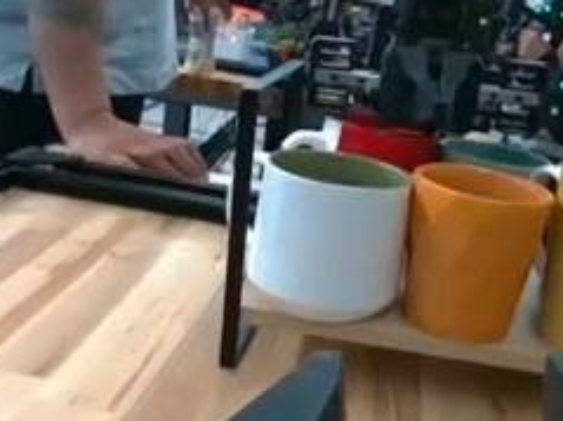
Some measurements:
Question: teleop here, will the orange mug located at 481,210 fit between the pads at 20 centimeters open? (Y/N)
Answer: Y

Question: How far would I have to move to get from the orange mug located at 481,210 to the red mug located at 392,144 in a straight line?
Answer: 5 inches

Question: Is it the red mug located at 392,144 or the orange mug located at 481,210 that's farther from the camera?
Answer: The red mug

